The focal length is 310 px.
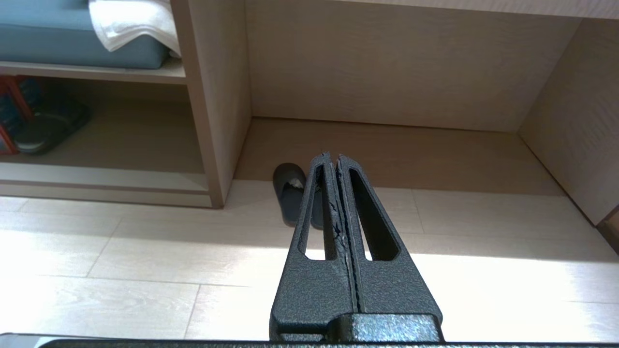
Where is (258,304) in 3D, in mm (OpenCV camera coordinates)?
(-124, 312, 748)

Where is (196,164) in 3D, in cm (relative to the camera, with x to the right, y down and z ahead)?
(-36.0, -3.3, 98.9)

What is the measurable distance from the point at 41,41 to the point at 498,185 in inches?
52.50

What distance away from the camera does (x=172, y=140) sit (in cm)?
106.9

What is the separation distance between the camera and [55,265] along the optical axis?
79.8 cm

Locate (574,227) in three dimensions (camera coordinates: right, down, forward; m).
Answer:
(0.817, 0.164, 0.959)

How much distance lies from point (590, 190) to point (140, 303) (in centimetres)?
132.9

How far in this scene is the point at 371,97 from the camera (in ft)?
4.116

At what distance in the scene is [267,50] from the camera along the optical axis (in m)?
1.140

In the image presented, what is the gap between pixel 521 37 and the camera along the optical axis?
1.069 meters

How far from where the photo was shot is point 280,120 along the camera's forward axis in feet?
4.323

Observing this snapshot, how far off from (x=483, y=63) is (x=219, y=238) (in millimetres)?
1096

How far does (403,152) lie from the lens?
3.926 ft

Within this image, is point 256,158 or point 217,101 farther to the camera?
point 256,158

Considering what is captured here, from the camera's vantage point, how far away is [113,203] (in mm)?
951

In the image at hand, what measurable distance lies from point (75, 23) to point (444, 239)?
3.433ft

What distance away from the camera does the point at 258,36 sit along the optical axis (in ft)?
3.625

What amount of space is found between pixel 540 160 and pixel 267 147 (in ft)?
3.436

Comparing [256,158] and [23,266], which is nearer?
[23,266]

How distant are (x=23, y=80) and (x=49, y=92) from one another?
0.109 meters
